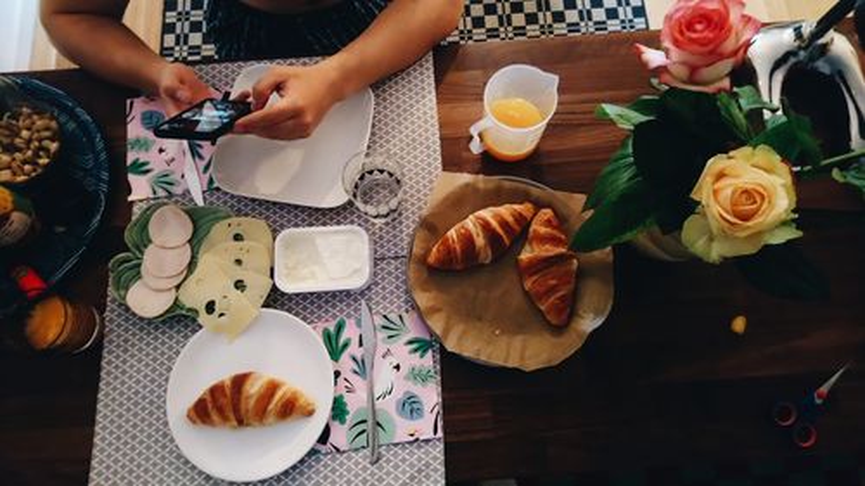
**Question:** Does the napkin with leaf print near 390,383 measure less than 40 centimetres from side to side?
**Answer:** yes

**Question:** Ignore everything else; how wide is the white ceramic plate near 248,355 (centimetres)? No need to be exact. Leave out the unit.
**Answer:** 21

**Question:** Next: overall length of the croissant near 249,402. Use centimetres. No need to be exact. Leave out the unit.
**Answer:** 14

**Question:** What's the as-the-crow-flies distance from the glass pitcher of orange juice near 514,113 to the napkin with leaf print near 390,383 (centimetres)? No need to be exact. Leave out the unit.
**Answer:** 38

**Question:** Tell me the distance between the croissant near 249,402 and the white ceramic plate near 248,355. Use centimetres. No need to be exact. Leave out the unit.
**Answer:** 6

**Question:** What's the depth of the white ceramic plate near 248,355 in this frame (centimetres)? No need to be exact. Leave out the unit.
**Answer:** 110

